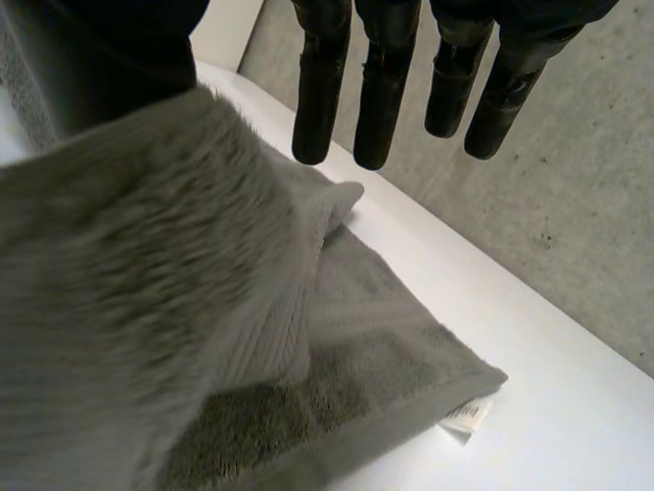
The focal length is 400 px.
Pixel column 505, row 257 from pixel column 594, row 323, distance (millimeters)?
153 mm.

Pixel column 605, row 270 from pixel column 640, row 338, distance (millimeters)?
100 mm.

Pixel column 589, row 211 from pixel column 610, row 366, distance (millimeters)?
214 mm.

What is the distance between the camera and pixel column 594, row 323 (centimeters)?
58 cm.

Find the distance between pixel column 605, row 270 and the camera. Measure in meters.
0.57 m.

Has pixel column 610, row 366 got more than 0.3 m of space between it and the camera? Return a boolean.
True

